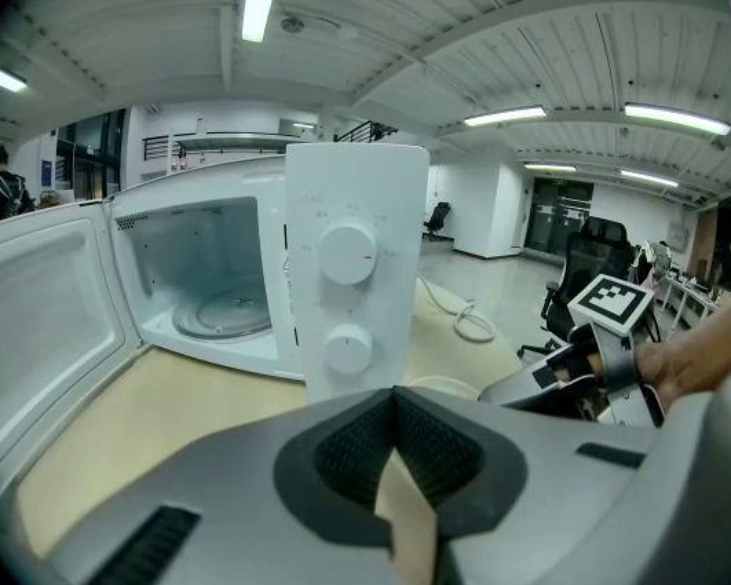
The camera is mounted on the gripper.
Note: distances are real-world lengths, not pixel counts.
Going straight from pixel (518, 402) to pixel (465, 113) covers 4.36 metres.
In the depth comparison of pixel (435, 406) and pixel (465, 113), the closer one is pixel (435, 406).
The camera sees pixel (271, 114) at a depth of 3.25 metres.
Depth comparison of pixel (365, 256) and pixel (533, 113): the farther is pixel (533, 113).
